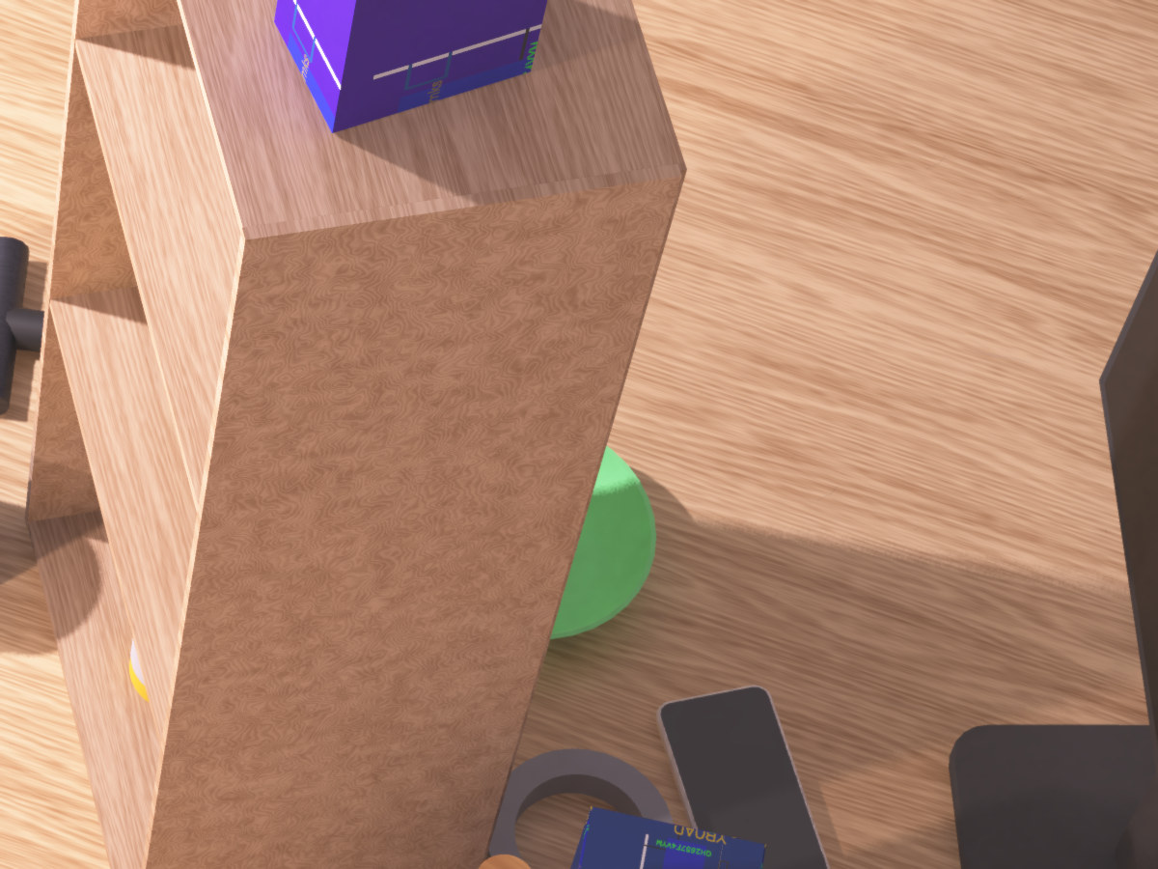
> What's the camera's distance to the point at (1151, 826)?
a. 2.78 meters
b. 4.49 meters
a. 2.78 meters
> Who's farther from the camera here, the point at (617, 48) or the point at (512, 778)?
a. the point at (617, 48)
b. the point at (512, 778)
b. the point at (512, 778)
> How long would a straight line from the point at (488, 815) to the point at (1151, 826) be?
a. 0.64 meters
b. 0.38 meters
b. 0.38 meters
> Looking at this photo, what's the depth of the point at (424, 427)?
a. 4.50 meters
b. 2.30 meters
b. 2.30 meters
